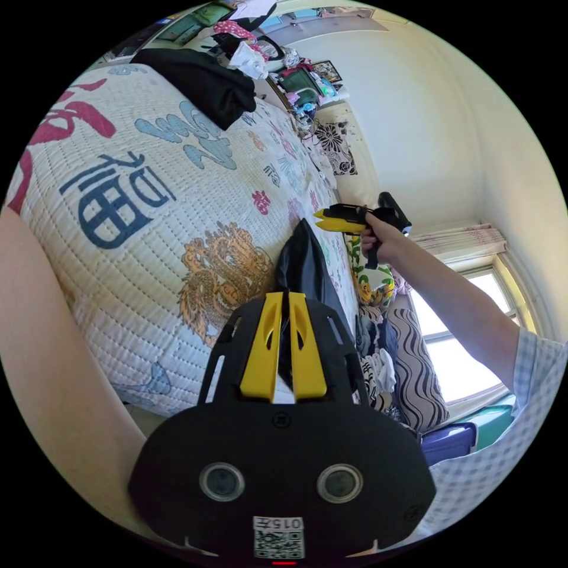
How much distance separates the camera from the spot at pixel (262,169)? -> I'd say 269 millimeters.
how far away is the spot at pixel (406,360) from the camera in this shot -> It's about 893 millimeters away.
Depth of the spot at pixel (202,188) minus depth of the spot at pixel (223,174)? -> About -35 millimeters.
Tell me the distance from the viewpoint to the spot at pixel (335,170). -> I'd say 1327 millimeters.
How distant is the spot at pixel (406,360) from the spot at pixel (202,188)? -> Around 1314 millimeters, point to point.
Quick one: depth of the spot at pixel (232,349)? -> Depth: 76 millimeters.
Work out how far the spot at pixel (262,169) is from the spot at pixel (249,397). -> Close to 347 millimeters.
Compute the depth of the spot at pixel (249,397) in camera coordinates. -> I'd say 60 millimeters.
